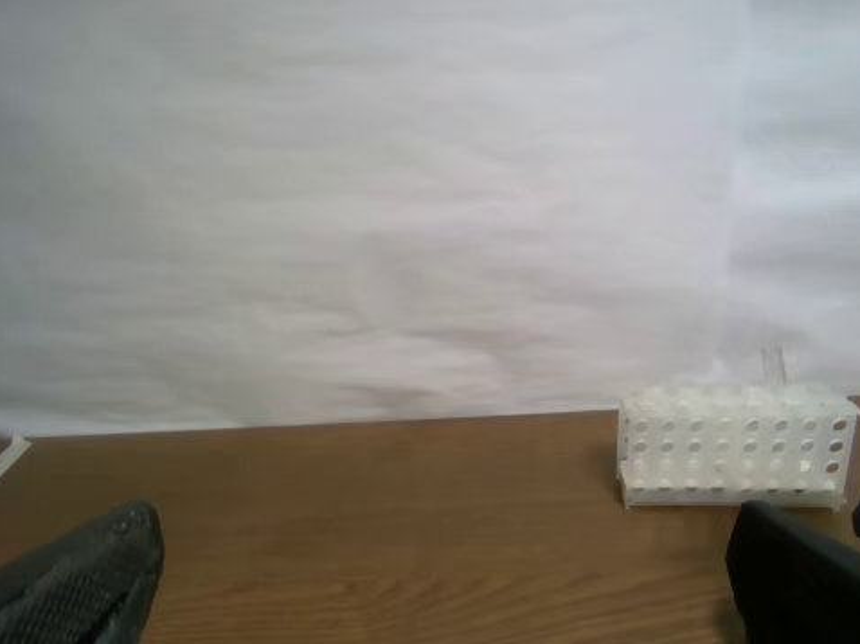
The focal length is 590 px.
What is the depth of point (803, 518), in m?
0.479
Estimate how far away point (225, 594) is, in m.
0.437
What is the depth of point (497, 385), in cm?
68.2
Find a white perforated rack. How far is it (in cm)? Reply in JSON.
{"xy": [724, 445], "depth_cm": 48.7}
